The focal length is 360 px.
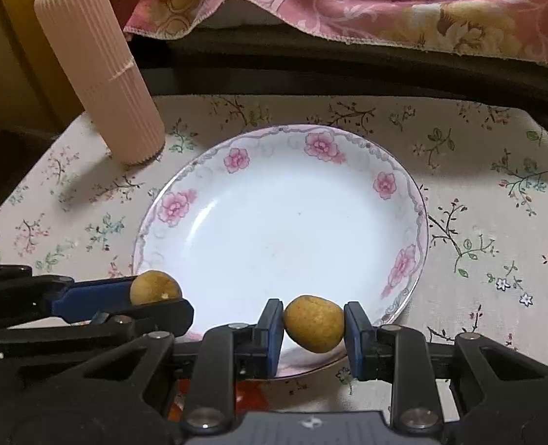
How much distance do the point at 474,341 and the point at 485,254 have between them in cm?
14.8

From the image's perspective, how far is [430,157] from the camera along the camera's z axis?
10.18 inches

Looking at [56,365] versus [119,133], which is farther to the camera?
[119,133]

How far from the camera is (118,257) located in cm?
26.9

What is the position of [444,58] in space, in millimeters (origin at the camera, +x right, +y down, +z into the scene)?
(126, -125, 233)

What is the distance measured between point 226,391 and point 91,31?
10.54 inches

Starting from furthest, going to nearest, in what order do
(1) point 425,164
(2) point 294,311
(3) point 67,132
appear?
(3) point 67,132
(1) point 425,164
(2) point 294,311

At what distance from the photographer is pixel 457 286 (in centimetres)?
19.8

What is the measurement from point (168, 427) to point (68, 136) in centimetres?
44.3

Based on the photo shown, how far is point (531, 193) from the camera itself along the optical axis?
0.219 meters

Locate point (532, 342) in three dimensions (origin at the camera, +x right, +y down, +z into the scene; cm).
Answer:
(14.6, 7.0, 16.2)

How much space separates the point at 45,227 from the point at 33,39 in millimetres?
483

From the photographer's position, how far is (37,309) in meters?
0.142

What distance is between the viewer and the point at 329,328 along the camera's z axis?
0.128m

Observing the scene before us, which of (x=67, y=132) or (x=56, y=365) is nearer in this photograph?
(x=56, y=365)

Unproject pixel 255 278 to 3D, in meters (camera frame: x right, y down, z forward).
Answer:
(-0.012, 0.035, 0.227)

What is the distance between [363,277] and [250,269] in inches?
2.83

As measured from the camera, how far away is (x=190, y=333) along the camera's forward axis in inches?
7.76

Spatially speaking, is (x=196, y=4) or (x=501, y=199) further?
(x=196, y=4)

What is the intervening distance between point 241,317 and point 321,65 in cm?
20.3

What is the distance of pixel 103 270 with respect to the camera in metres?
0.265

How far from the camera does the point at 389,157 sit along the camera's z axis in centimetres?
22.6

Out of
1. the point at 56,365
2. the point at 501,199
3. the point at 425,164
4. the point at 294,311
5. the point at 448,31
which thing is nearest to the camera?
the point at 56,365
